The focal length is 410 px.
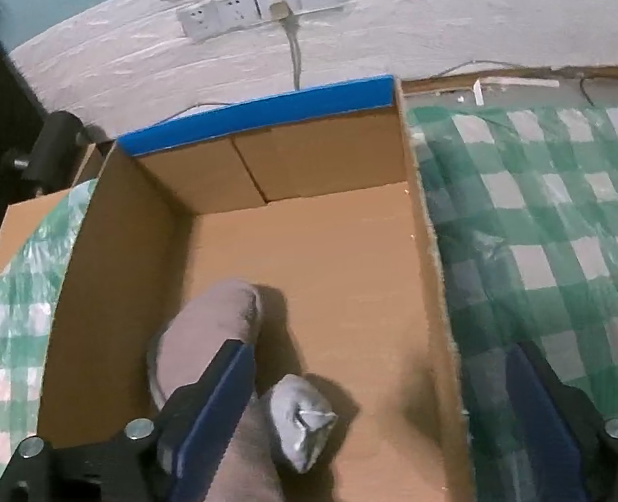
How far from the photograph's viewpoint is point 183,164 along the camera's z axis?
1.059 ft

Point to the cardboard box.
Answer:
[428, 255]

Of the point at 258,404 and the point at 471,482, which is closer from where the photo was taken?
the point at 471,482

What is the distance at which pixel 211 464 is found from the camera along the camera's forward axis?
8.1cm

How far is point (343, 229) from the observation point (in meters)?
0.330

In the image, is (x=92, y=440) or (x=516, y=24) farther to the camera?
(x=516, y=24)

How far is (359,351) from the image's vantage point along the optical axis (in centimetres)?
27.7

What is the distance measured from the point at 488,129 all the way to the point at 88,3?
858 millimetres

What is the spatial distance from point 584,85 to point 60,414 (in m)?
1.143

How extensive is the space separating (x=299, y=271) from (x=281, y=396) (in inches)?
4.51

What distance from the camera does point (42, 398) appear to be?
19.6 centimetres

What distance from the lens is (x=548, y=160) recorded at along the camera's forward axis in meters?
0.306

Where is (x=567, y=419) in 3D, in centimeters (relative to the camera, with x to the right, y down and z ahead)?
(5.2, 3.6, 6.8)

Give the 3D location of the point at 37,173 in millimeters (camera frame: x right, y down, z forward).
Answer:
(-642, -168, 796)

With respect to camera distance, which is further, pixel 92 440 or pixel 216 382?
pixel 92 440

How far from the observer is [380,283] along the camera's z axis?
0.979 ft

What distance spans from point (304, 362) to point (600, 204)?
27.4 cm

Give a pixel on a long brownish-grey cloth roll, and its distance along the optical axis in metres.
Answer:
[199,339], 0.269 metres

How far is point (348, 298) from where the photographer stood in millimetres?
299
